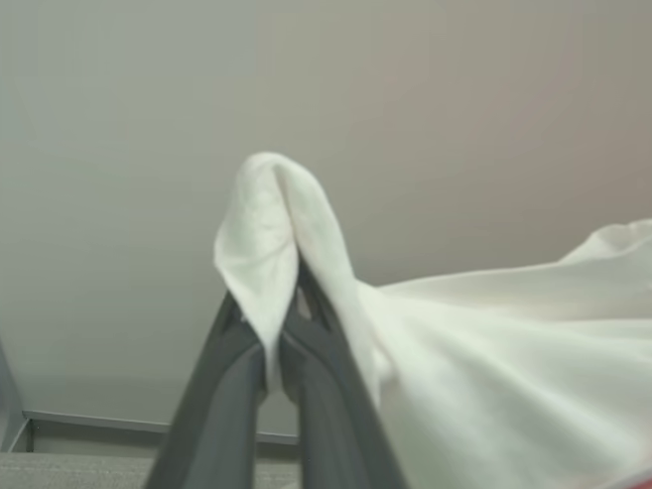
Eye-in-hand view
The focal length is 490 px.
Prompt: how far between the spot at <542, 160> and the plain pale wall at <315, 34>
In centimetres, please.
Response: 17.3 centimetres

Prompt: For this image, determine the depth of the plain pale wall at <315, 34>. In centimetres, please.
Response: 27.7 centimetres

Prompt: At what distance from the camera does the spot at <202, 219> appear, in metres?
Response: 0.351 metres

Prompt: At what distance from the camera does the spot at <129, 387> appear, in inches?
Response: 18.5 inches

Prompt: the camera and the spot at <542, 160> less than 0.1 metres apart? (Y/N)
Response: N

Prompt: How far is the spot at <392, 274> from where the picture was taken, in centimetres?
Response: 39.1 centimetres

